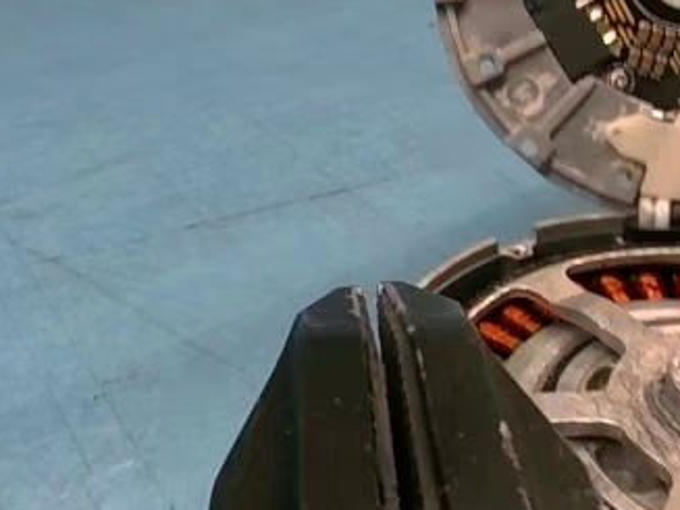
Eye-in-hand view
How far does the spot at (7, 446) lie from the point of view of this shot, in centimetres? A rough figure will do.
approx. 19 centimetres
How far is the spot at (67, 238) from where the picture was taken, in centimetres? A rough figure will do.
approx. 26 centimetres
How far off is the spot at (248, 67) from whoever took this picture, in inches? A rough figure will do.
approx. 14 inches
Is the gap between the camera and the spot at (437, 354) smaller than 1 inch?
no
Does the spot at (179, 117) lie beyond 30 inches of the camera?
no
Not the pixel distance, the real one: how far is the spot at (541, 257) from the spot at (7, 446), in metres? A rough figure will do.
approx. 0.13 metres
